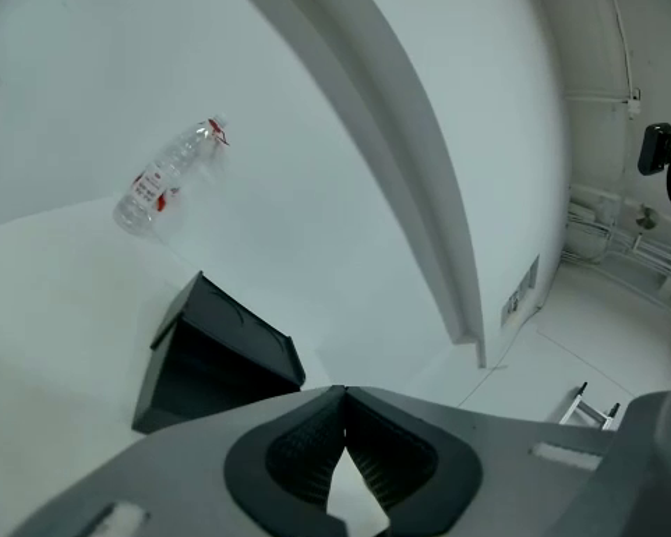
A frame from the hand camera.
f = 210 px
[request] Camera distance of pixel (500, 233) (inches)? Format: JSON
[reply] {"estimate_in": 29.8}
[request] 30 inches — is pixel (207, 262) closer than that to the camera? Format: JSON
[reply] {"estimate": true}
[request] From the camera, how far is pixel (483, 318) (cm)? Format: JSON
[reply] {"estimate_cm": 99.6}
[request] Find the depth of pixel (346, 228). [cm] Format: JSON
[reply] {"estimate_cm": 62.8}
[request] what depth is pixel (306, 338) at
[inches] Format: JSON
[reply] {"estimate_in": 28.5}
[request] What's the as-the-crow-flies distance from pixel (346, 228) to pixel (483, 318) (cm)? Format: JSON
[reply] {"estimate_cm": 94.9}
